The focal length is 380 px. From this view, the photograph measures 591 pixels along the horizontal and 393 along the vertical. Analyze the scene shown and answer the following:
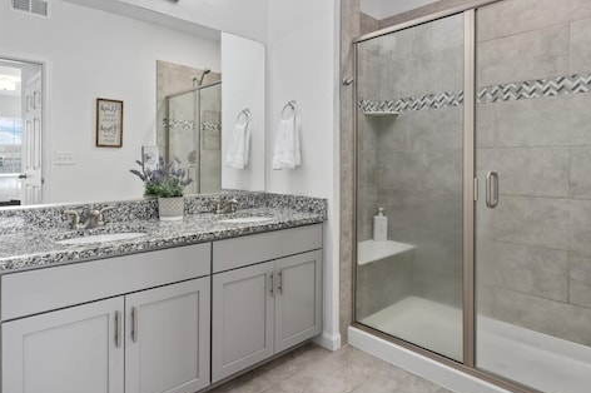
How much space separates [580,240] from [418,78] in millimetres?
1131

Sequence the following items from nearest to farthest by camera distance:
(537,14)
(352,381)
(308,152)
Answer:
(537,14) < (352,381) < (308,152)

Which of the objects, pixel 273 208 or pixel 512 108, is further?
pixel 273 208

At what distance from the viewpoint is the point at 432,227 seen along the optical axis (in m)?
2.10

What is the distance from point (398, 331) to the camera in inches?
89.7

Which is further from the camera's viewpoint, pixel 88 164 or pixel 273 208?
pixel 273 208

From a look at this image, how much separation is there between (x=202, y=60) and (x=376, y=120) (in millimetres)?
1145

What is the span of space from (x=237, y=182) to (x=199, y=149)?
0.36 m

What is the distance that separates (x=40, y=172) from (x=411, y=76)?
6.48 feet

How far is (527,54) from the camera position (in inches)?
72.5

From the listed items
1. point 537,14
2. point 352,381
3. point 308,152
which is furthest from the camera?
point 308,152

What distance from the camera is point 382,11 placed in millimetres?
3163

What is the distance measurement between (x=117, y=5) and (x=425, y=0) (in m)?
2.21

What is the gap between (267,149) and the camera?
2.71 metres

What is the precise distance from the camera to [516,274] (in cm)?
201

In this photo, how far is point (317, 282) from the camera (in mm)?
2384

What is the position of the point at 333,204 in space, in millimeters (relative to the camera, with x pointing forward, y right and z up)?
(2369, 234, -47)

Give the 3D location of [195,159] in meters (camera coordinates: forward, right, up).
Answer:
(2.40, -0.63, 0.24)

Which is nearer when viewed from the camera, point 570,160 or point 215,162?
point 570,160

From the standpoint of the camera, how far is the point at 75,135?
1.91 meters

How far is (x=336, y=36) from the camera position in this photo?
7.57 feet

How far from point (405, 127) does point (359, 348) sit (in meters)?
1.37

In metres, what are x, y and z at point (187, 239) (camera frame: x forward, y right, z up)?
(1.71, -0.48, -0.19)
